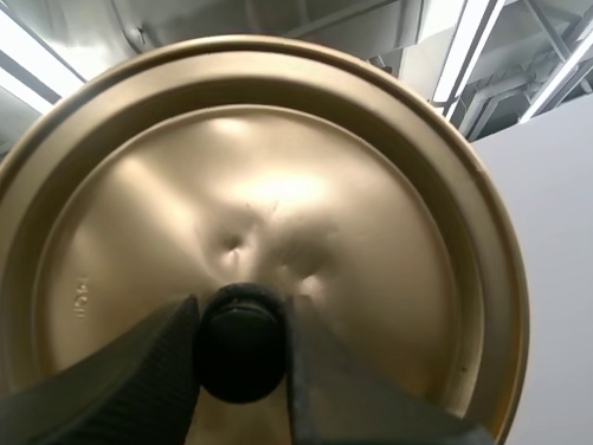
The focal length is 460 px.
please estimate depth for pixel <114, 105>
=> ~14.3 cm.
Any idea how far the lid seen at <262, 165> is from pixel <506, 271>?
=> ~8.2 cm.
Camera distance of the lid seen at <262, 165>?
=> ~14.8 cm.
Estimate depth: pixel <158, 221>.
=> ~14.6 cm.
